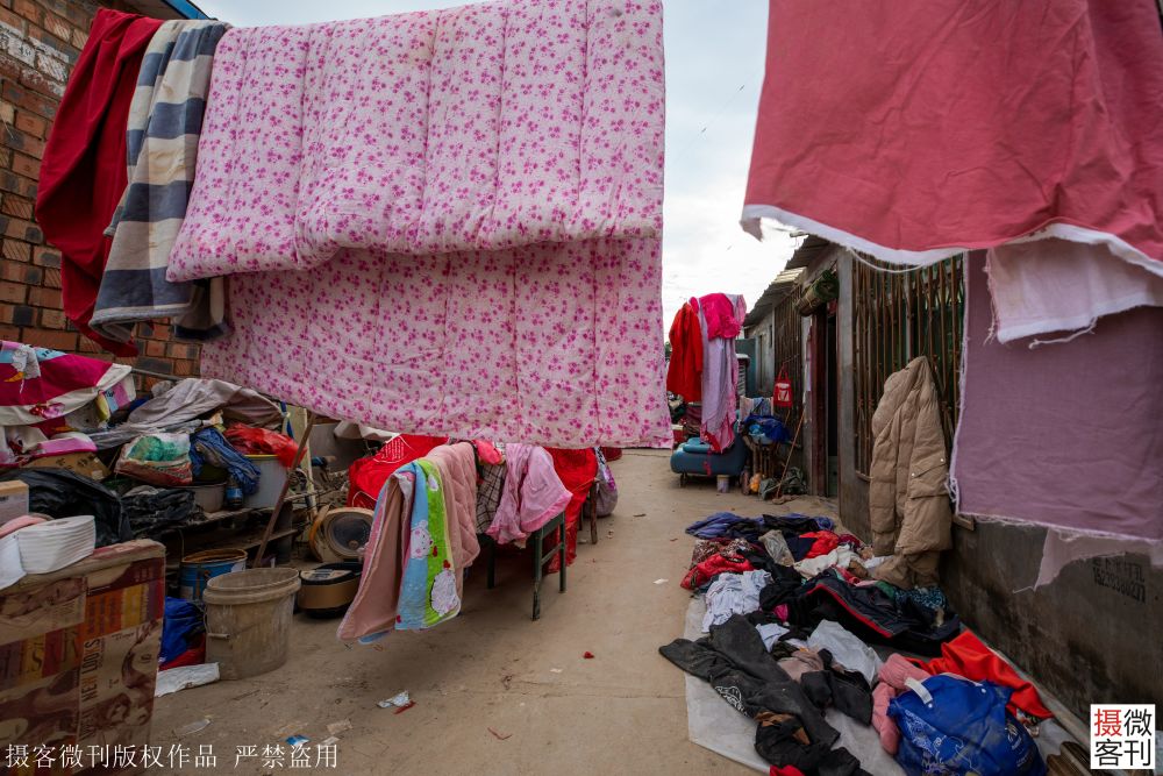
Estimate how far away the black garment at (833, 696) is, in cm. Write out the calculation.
Edge pixels: (800, 678), (872, 704)
Real size: about 40.1 cm
Apparent size = sqrt((872 - 800)^2 + (704 - 678)^2) = 77 px
Focal length: about 520 px
Depth = focal length * real size / apparent size = 520 * 40.1 / 77 = 270.8 cm
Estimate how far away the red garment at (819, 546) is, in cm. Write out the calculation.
Edge pixels: (800, 538), (835, 533)
Real size: about 34.4 cm
Apparent size = sqrt((835 - 800)^2 + (538 - 533)^2) = 35 px
Depth = focal length * real size / apparent size = 520 * 34.4 / 35 = 511.1 cm
